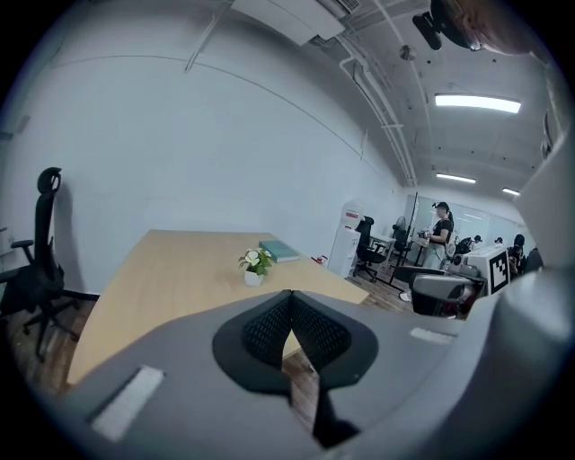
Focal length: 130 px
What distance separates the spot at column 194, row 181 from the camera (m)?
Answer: About 0.847 m.
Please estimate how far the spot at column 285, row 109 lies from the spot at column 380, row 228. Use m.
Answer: About 3.805 m.
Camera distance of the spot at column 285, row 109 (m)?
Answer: About 1.063 m.
